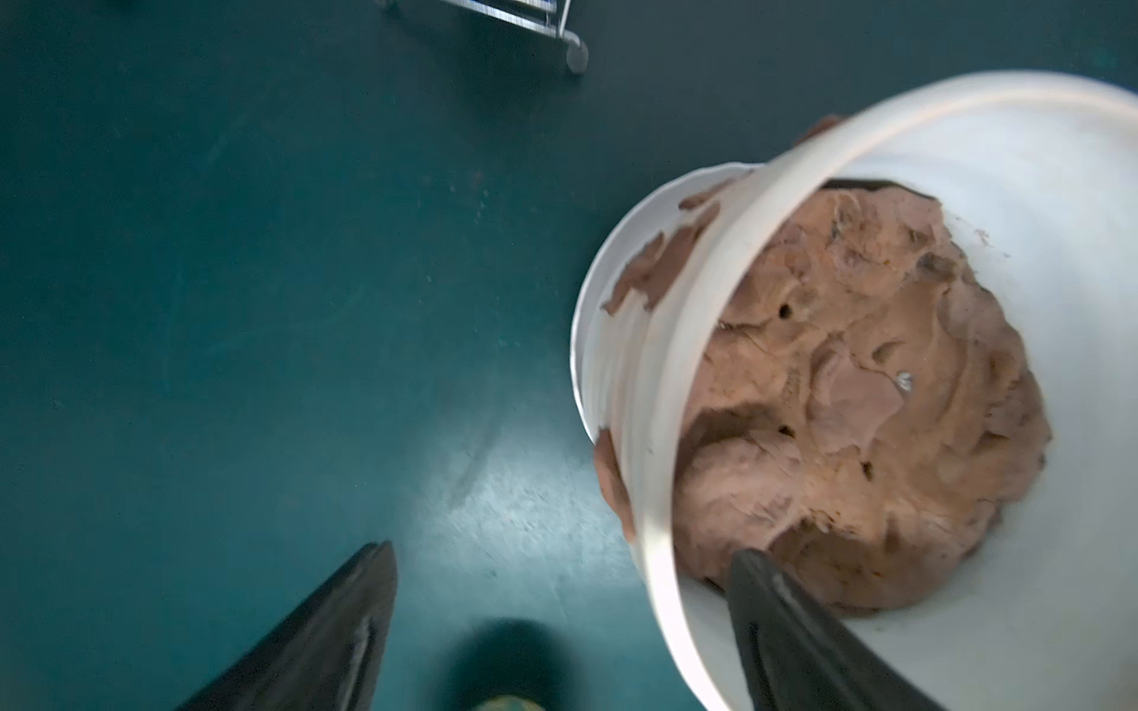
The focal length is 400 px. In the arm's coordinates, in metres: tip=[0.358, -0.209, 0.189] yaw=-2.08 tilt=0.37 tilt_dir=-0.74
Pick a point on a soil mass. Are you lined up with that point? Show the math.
Soil mass: at (862, 400)
Going straight down, the gripper lands at: (541, 396)
Gap right in the picture ≈ 0.124 m
Gap up in the picture ≈ 0.024 m
Picture right, in the arm's axes = (cos(yaw), sin(yaw)) = (cos(-2.08), sin(-2.08)) = (-0.487, -0.873)
Picture up, in the arm's axes = (-sin(yaw), cos(yaw)) = (0.873, -0.487)
Move = gap right * picture right + gap up * picture up = 0.124 * (-0.487, -0.873) + 0.024 * (0.873, -0.487) = (-0.039, -0.120) m
Target = tip + move = (0.358, -0.209) + (-0.039, -0.120) = (0.319, -0.329) m
Distance to move = sqrt((-0.039)^2 + (-0.120)^2) = 0.126 m
Lined up (within 0.02 m)? 0.126 >= 0.02, so no
